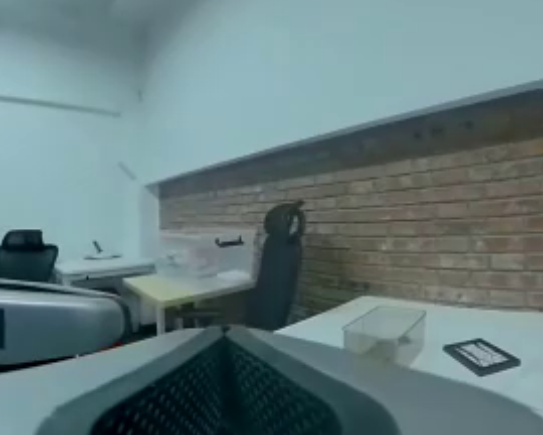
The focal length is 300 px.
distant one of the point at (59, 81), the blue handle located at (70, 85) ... No blue handle visible
the point at (13, 37) depth value ... 190 cm
